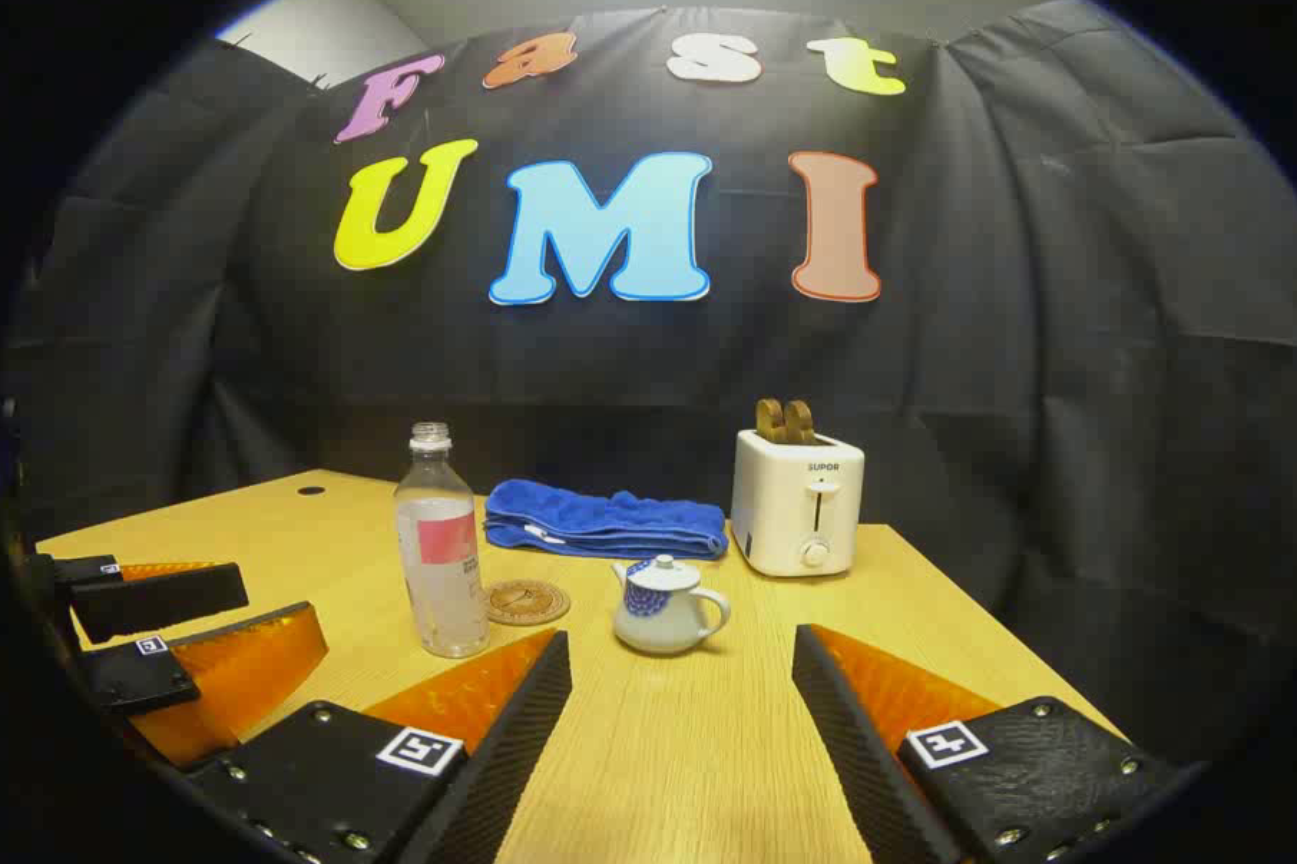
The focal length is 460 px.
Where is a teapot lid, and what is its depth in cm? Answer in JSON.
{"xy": [657, 573], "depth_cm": 35.1}
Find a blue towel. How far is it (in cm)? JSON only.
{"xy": [549, 519], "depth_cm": 58.4}
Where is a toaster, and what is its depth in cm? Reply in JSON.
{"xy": [797, 483], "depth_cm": 46.6}
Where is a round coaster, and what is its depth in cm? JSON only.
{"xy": [530, 602], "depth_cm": 40.8}
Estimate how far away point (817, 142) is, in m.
0.62
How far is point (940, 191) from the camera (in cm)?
62.3
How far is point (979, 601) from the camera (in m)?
0.67
